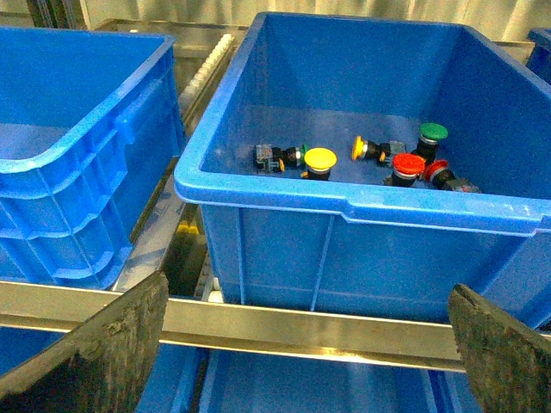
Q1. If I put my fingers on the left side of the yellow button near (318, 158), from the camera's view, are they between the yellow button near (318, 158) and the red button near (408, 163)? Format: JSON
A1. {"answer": "no"}

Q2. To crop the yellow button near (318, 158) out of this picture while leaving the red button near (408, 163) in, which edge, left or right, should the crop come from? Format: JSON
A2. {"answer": "left"}

